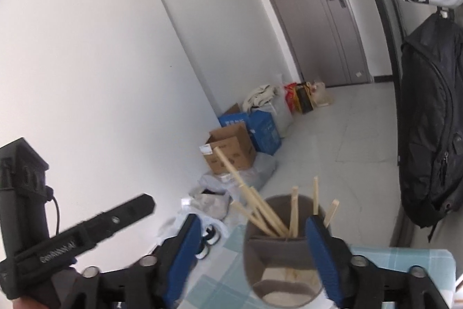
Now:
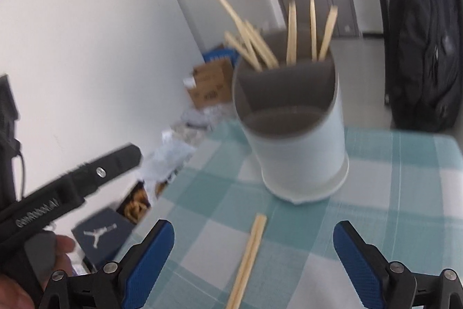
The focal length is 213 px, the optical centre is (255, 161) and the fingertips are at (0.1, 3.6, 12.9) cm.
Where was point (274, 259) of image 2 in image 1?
out of view
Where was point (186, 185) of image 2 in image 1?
[207, 295]
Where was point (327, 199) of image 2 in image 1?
out of view
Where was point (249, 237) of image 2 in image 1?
out of view
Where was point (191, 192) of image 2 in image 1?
[212, 302]
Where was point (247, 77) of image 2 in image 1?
[257, 242]
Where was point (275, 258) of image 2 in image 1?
out of view
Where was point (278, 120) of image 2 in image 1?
[281, 286]
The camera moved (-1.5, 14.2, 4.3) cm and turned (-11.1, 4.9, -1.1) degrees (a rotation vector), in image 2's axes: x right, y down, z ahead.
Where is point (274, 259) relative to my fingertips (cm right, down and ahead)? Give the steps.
Same point in image 1: out of view, so can't triangulate
Depth ≈ 20.7 cm
Right of the camera ≈ 2.0 cm
Down from the camera ≈ 10.2 cm
From the fingertips = (right, down, depth) − fingertips = (2.0, 10.2, 20.7) − (0.1, 3.6, 12.9) = (1.9, 6.6, 7.8) cm
Between the fingers? no
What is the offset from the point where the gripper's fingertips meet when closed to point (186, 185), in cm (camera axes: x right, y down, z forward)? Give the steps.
Same point in image 1: (207, 295)
Lens distortion: too large to triangulate
Depth ≈ 33.0 cm
Right of the camera ≈ -11.1 cm
Down from the camera ≈ 3.8 cm
From the fingertips = (right, down, depth) − fingertips = (-11.1, 3.8, 33.0) − (0.1, 3.6, 12.9) = (-11.2, 0.2, 20.1) cm
Between the fingers? no
